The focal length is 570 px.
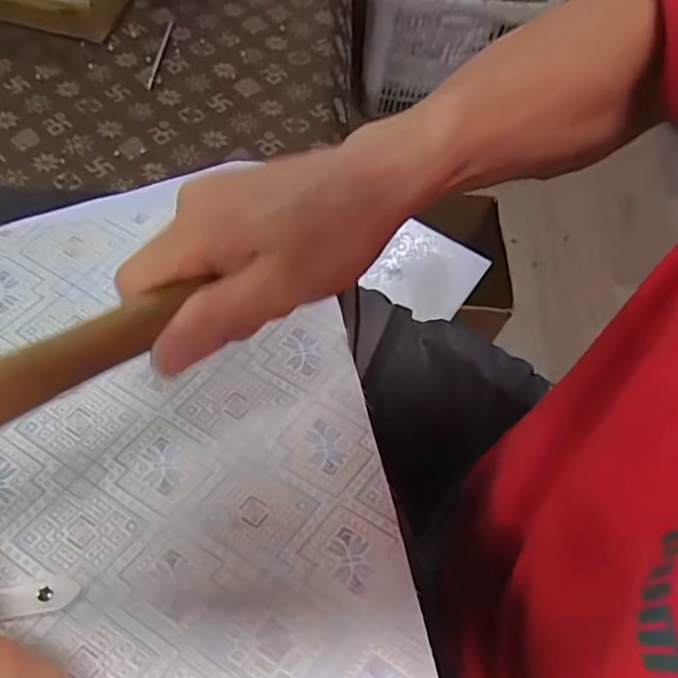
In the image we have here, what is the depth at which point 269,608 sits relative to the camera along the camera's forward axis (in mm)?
292

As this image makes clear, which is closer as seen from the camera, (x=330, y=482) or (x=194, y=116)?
(x=330, y=482)

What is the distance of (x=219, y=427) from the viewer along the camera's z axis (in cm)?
35.1

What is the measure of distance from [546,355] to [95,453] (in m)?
1.38

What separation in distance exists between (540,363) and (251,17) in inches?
45.59

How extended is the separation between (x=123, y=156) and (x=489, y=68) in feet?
1.01

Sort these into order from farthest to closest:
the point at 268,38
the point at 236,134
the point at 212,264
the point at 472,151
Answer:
1. the point at 268,38
2. the point at 236,134
3. the point at 472,151
4. the point at 212,264

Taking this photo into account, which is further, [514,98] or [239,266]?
[514,98]

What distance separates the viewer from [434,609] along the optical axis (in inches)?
18.14

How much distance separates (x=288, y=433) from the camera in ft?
1.17

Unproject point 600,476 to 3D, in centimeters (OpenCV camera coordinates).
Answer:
(12.7, 7.0, 29.3)

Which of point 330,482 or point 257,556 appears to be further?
point 330,482

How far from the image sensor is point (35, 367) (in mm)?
194

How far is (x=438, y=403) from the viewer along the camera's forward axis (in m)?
0.52

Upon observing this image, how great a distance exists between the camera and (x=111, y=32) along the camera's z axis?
0.56 metres

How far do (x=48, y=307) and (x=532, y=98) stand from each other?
312 mm

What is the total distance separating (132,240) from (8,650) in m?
0.30

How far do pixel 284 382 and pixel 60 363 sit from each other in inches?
7.45

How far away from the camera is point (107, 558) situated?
0.957ft

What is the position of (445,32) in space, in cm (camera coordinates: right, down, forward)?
(23.5, -71.2, 153.6)

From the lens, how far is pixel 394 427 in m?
0.51

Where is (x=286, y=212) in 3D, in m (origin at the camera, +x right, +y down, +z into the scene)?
(-0.022, -0.048, 0.232)

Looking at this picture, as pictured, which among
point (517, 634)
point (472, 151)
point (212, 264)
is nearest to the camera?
point (212, 264)
